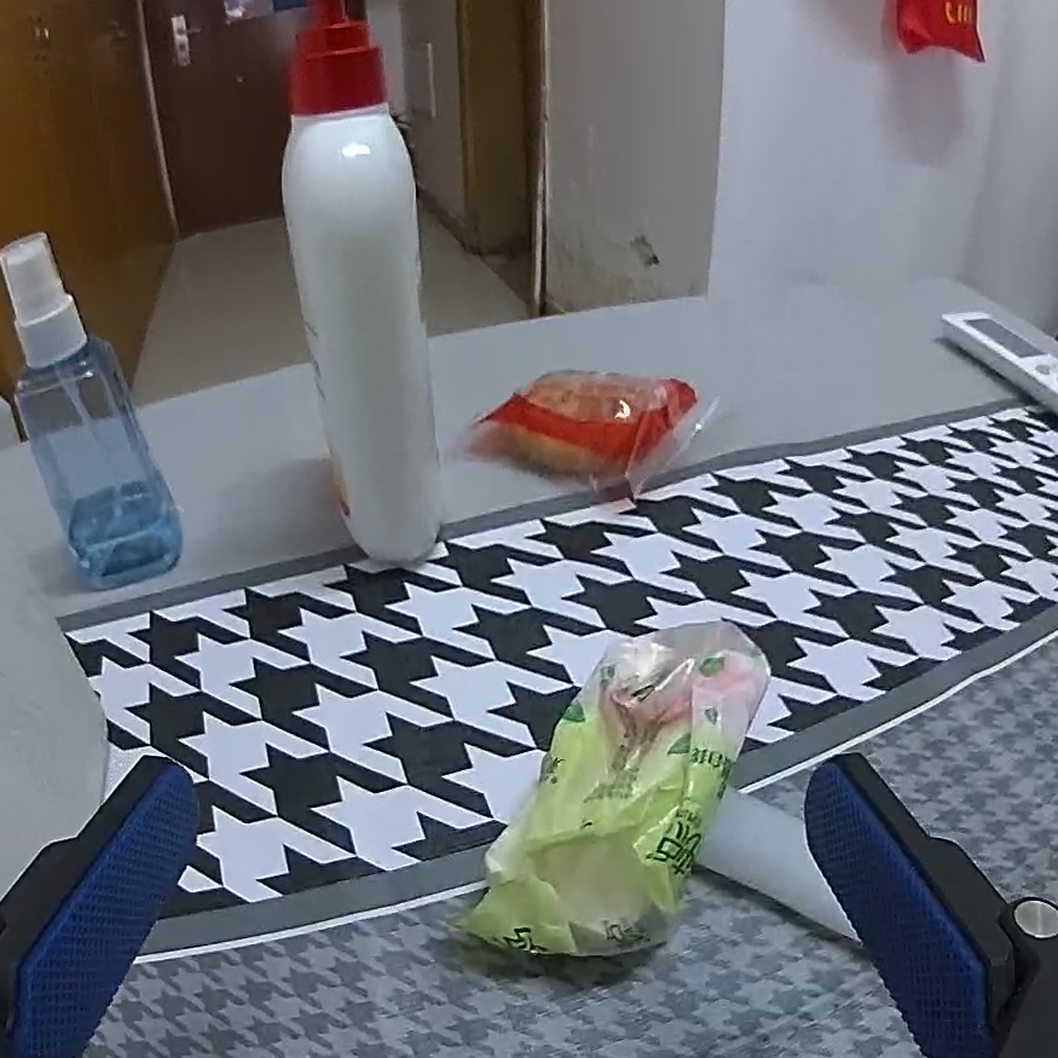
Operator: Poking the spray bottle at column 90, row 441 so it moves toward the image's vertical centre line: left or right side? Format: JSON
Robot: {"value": "left"}
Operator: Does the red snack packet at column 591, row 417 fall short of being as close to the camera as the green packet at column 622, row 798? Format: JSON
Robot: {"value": "yes"}
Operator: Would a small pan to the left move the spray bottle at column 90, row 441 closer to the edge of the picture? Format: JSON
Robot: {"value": "no"}
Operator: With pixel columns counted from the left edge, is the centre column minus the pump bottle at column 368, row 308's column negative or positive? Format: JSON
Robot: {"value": "positive"}
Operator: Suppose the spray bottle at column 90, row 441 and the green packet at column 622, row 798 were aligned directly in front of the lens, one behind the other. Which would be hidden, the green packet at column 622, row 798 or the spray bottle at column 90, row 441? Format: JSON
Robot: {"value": "the spray bottle"}
